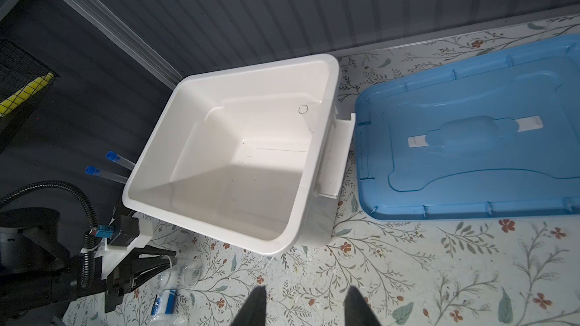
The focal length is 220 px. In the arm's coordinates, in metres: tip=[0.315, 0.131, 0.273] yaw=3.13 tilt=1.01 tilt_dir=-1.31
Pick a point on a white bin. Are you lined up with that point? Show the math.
White bin: pixel (238, 171)
Spot straight below the gripper: (378, 297)
Gap right in the picture ≈ -0.268 m
Gap up in the picture ≈ 0.240 m
Picture right, in the arm's axes = (cos(yaw), sin(yaw)) = (cos(3.13), sin(3.13)) = (-1.000, 0.012)
Picture up, in the arm's axes = (-sin(yaw), cos(yaw)) = (-0.012, -1.000)
Move = gap right * picture right + gap up * picture up = -0.268 * (-1.000, 0.012) + 0.240 * (-0.012, -1.000) = (0.265, -0.243) m
Goal = tip + move = (0.315, 0.131) + (0.265, -0.243) = (0.580, -0.112) m
Distance to move = sqrt(0.265^2 + (-0.243)^2) = 0.360 m
Lined up (within 0.02 m)? 0.360 >= 0.02, so no
